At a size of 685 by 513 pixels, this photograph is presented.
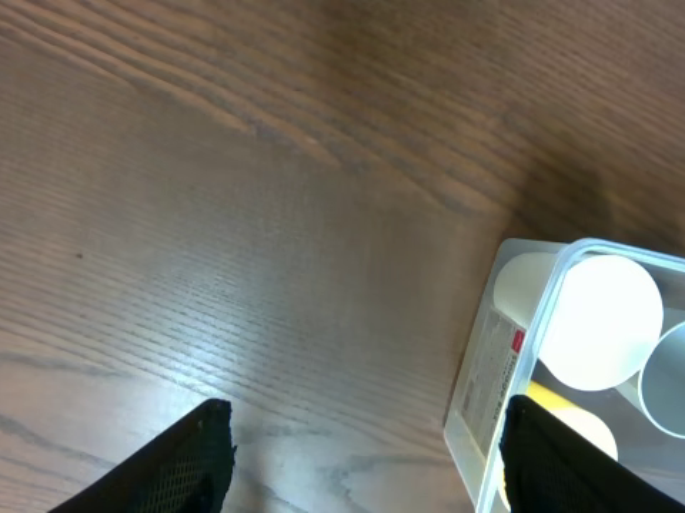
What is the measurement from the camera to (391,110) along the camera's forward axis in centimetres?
30.9

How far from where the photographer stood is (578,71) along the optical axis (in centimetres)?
31.9

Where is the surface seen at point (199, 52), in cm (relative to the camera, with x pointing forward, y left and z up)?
(29.0, 8.9, 12.8)

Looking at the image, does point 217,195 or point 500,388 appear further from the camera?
point 217,195

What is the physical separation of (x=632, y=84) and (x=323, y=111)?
22.5cm

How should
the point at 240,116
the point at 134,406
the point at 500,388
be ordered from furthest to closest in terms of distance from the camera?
the point at 134,406 → the point at 240,116 → the point at 500,388

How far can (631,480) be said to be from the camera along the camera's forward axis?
0.060m

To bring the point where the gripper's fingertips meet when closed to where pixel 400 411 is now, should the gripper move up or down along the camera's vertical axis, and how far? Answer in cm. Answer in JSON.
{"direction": "down", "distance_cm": 8.2}

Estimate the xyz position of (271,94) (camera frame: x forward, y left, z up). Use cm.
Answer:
(29.9, 4.5, 10.4)

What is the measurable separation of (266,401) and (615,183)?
30.1 centimetres

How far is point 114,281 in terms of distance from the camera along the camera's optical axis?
307 mm

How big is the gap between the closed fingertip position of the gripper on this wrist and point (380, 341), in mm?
242

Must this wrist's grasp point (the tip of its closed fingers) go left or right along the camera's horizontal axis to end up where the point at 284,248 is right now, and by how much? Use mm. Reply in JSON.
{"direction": "left", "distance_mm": 41}

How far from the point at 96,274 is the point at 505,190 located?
0.930ft

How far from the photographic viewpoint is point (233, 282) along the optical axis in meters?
0.316

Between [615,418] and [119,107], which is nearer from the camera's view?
[119,107]

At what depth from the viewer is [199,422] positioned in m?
0.081

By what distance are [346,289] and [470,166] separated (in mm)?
123

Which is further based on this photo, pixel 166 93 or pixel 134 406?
pixel 134 406

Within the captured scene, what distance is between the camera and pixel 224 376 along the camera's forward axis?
32.5 cm

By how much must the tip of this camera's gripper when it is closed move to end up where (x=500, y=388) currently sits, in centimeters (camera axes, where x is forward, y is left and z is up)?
(18.0, -9.3, -4.5)

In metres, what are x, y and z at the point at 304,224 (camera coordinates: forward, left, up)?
(0.315, 0.025, 0.022)

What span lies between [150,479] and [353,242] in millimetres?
263

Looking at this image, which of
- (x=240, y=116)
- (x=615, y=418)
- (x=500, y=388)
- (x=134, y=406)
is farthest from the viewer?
(x=615, y=418)

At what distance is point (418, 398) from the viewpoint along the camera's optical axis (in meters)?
0.345

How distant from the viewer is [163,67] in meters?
0.289

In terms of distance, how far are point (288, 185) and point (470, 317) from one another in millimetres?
162
